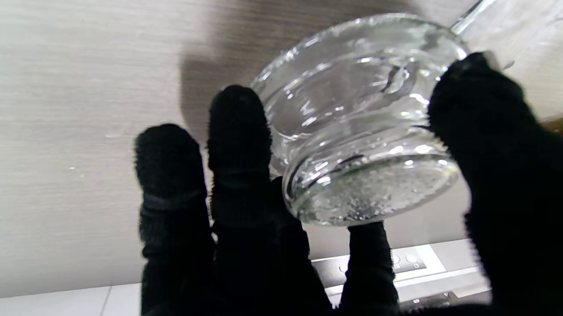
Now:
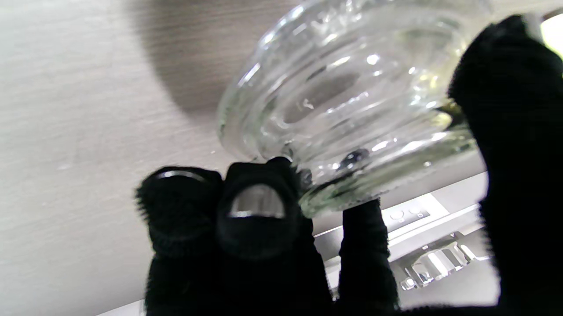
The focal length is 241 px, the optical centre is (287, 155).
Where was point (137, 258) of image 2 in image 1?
[132, 244]
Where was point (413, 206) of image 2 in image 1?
[410, 255]
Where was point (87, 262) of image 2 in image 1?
[82, 236]
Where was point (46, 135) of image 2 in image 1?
[111, 98]
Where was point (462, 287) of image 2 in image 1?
out of view
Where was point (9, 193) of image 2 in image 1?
[42, 148]
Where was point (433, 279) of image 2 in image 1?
out of view
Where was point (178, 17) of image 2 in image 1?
[301, 13]
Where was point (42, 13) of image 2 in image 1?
out of view
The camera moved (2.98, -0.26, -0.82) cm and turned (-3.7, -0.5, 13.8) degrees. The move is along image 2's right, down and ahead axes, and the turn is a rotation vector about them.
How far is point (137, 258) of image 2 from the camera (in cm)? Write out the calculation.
Same point in image 1: (132, 244)
Lens distortion: small
Without the rotation = (132, 244) rotated by (3.7, 0.5, -13.8) degrees = (162, 259)
Parallax in x = 162 - 137 = 25 px
Pixels from centre = 162 - 287 = -125 px
Depth = (focal length * move right - pixels from centre * move ahead) / parallax = (241 * 2.98 - (-125) * (-0.82)) / 25 = (718.18 - 102.5) / 25 = 615.68 / 25 = 24.6 cm
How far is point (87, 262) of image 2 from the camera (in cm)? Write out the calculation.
Same point in image 1: (82, 236)
Lens distortion: small
Without the rotation = (82, 236) rotated by (3.7, 0.5, -13.8) degrees = (113, 263)
Parallax in x = 113 - 87 = 26 px
Pixels from centre = 113 - 287 = -174 px
Depth = (focal length * move right - pixels from centre * move ahead) / parallax = (241 * 2.98 - (-174) * (-0.82)) / 26 = (718.18 - 142.68) / 26 = 575.5 / 26 = 22.1 cm
